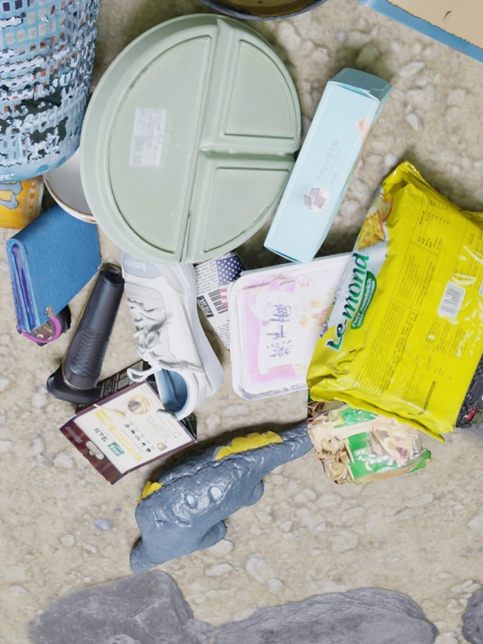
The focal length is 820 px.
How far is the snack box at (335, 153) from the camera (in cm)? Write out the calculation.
Opposite edges: (365, 71), (283, 258)
Physical span ≈ 19.2 cm
Span in the image = √((365 − 283)² + (258 − 71)²) = 204 px
Depth = focal length × physical span / span in the image = 820 × 19.2 / 204 = 77.2 cm
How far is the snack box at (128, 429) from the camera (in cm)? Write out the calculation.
Opposite edges: (99, 381), (169, 456)
Physical span ≈ 12.2 cm
Span in the image = √((169 − 99)² + (456 − 381)²) = 103 px
Depth = focal length × physical span / span in the image = 820 × 12.2 / 103 = 97.1 cm
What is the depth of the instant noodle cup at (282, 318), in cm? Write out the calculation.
Opposite edges: (289, 263), (288, 393)
Physical span ≈ 13.5 cm
Span in the image = √((289 − 288)² + (393 − 263)²) = 130 px
Depth = focal length × physical span / span in the image = 820 × 13.5 / 130 = 85.2 cm
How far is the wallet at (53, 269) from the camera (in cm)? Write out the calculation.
Opposite edges: (49, 208), (48, 320)
Physical span ≈ 11.2 cm
Span in the image = √((49 − 48)² + (320 − 208)²) = 112 px
Depth = focal length × physical span / span in the image = 820 × 11.2 / 112 = 82.0 cm
